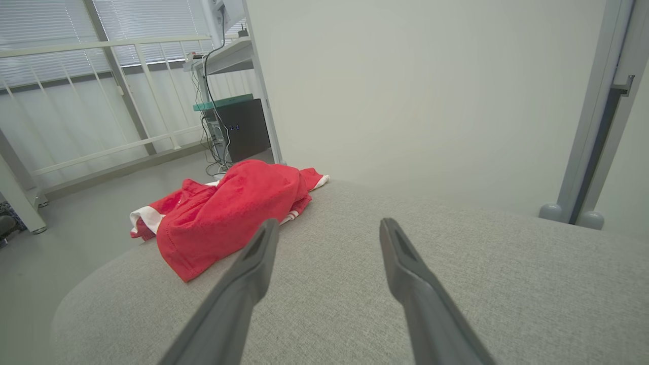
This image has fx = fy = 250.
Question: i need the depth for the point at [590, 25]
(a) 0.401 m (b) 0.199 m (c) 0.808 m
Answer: a

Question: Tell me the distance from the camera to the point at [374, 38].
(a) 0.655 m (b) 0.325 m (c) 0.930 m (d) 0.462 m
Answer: a

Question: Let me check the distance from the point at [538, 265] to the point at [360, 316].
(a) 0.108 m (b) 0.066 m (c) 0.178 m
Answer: c

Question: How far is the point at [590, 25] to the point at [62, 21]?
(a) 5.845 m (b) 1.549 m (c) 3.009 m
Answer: c

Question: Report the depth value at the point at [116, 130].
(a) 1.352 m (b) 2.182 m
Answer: b

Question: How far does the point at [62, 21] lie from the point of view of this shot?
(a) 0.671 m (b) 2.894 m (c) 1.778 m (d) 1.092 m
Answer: c

